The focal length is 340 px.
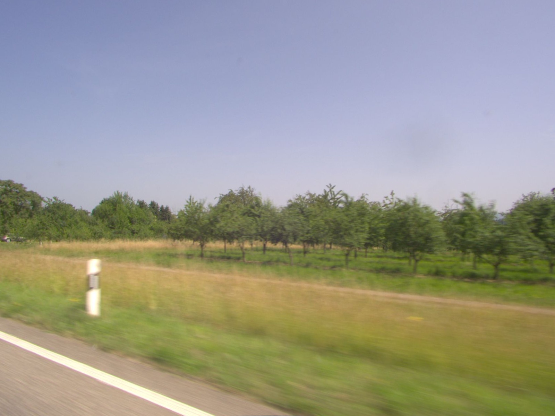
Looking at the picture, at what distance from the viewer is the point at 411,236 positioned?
2072cm

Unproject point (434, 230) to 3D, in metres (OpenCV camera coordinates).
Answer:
(8.59, 1.19, 18.80)

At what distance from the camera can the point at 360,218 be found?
22.8m

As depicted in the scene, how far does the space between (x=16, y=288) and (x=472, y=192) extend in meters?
24.8

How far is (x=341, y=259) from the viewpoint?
2924 cm

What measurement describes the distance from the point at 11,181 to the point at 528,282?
34.9 m

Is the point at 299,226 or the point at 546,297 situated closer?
the point at 546,297

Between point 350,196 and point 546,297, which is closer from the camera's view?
point 546,297

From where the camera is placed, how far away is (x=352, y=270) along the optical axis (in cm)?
1995

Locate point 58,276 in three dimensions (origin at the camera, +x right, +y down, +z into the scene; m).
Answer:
(-5.62, 1.70, 8.57)

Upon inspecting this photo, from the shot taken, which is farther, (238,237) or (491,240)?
(238,237)

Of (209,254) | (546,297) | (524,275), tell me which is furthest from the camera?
(209,254)

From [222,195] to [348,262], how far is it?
142 feet

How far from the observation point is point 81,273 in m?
8.88

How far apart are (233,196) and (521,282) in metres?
49.6

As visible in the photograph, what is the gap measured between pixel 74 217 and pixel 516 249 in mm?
74939

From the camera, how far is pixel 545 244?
17475 mm

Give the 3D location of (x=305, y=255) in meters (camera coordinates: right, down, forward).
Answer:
(2.35, 3.92, 29.11)

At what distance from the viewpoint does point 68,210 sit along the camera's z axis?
69353mm

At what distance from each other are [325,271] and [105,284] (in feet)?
49.6

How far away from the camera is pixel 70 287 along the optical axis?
8000 mm

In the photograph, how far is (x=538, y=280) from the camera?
63.0ft

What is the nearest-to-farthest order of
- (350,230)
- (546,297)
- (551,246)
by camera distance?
(546,297)
(551,246)
(350,230)
